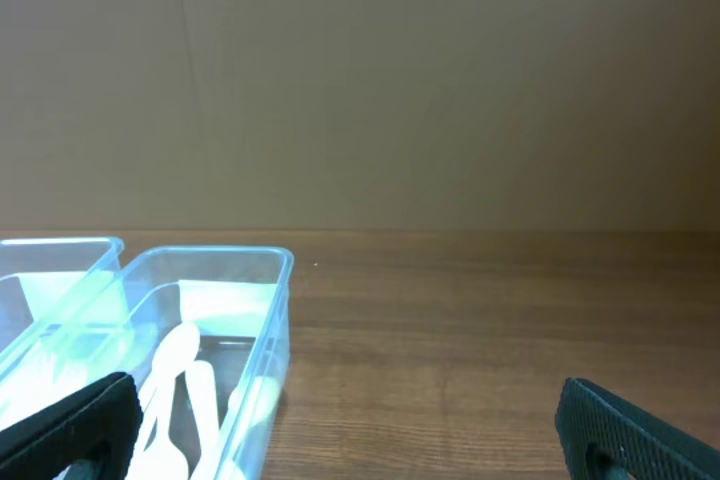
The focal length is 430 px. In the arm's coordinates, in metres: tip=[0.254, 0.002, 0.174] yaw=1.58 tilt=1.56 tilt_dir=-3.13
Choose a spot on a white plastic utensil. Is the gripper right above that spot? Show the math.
White plastic utensil: at (199, 372)
Going straight down, the gripper lands: below the image
Error right in the image ≈ -0.123 m
Error up in the image ≈ 0.195 m
Image right, in the arm's axes = (cos(yaw), sin(yaw)) = (cos(1.58), sin(1.58)) = (-0.009, 1.000)
Image up, in the arm's axes = (-sin(yaw), cos(yaw)) = (-1.000, -0.009)
Move = error right × image right + error up × image up = -0.123 × (-0.009, 1.000) + 0.195 × (-1.000, -0.009) = (-0.194, -0.125) m
Goal = tip + move = (0.254, 0.002) + (-0.194, -0.125) = (0.060, -0.123) m
Length of the move = √((-0.194)² + (-0.125)²) = 0.231 m
Lined up (within 0.02 m)? 0.231 ≥ 0.02, so no
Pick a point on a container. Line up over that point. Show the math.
Container: at (15, 280)
Going straight down, the gripper lands: below the image
Error right in the image ≈ -0.313 m
Error up in the image ≈ 0.268 m
Image right, in the arm's axes = (cos(yaw), sin(yaw)) = (cos(1.58), sin(1.58)) = (-0.009, 1.000)
Image up, in the arm's axes = (-sin(yaw), cos(yaw)) = (-1.000, -0.009)
Move = error right × image right + error up × image up = -0.313 × (-0.009, 1.000) + 0.268 × (-1.000, -0.009) = (-0.265, -0.315) m
Goal = tip + move = (0.254, 0.002) + (-0.265, -0.315) = (-0.011, -0.313) m
Length of the move = √((-0.265)² + (-0.315)²) = 0.412 m
Lined up already (within 0.02 m)? 0.412 ≥ 0.02, so no
